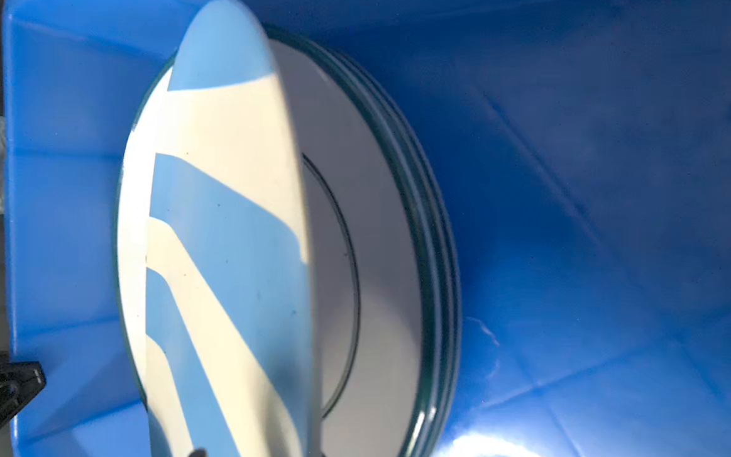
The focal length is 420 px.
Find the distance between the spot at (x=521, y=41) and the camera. about 5.6 in
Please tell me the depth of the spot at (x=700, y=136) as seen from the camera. about 4.9 in
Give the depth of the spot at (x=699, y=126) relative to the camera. about 4.9 in
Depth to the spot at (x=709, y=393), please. about 4.9 in
